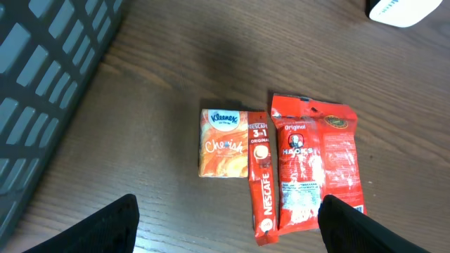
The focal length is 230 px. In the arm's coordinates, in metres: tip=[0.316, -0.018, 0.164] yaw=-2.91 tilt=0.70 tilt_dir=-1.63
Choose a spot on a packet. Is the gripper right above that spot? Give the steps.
Packet: at (314, 123)
Spot straight below the gripper: (189, 187)
Offset right in the picture ≈ 0.141 m
Offset up in the picture ≈ 0.074 m
Picture right, in the arm's axes = (cos(yaw), sin(yaw)) = (cos(-2.91), sin(-2.91)) = (-0.973, -0.230)
Picture up, in the arm's axes = (-sin(yaw), cos(yaw)) = (0.230, -0.973)
Move = offset right · picture right + offset up · picture up = 0.141 · (-0.973, -0.230) + 0.074 · (0.230, -0.973) = (-0.120, -0.104) m
New position = tip + move = (0.316, -0.018) + (-0.120, -0.104) = (0.196, -0.122) m
Length of the move = √((-0.120)² + (-0.104)²) = 0.159 m
Lined up (within 0.02 m)? 0.159 ≥ 0.02, so no
